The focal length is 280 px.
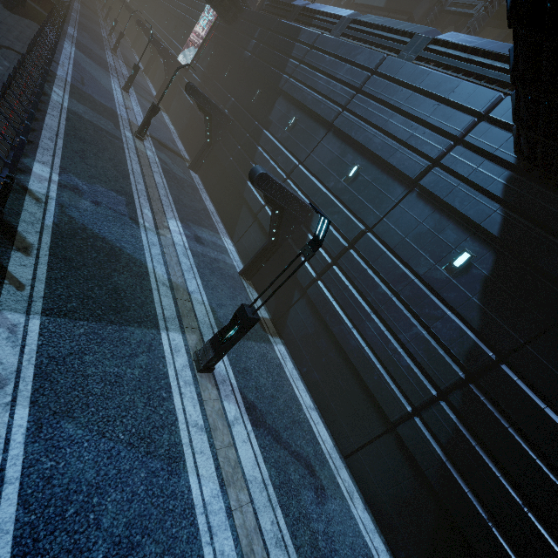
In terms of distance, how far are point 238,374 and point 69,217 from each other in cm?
748

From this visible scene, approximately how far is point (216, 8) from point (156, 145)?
14160 millimetres

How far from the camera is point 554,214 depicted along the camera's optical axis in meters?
7.54

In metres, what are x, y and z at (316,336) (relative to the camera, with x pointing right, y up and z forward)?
(1.58, -2.41, 11.59)

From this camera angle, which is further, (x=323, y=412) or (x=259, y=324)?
(x=259, y=324)

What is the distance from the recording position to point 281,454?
802 cm

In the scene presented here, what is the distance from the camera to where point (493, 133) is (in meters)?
9.01

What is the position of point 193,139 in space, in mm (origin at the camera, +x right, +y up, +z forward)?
(-7479, 12312, 24547)

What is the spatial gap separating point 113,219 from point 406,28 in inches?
619

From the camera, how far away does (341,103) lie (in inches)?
541

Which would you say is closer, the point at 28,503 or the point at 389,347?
the point at 28,503

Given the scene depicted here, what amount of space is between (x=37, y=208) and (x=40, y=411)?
632 centimetres

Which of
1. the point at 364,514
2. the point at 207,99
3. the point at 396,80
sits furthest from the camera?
the point at 207,99

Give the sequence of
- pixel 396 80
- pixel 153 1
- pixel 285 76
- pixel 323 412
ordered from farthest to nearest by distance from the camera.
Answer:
pixel 153 1
pixel 285 76
pixel 396 80
pixel 323 412

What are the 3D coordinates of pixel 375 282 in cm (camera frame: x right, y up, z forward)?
(356, -15, 1032)

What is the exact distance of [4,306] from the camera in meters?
5.86

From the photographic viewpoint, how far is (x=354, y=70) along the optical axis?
13719 millimetres

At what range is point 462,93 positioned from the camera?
998cm

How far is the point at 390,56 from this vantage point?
12.6m

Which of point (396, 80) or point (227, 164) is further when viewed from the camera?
point (227, 164)

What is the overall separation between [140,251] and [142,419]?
6.21 m

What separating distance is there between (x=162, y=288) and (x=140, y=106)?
2371cm

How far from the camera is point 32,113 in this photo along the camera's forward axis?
9617 millimetres
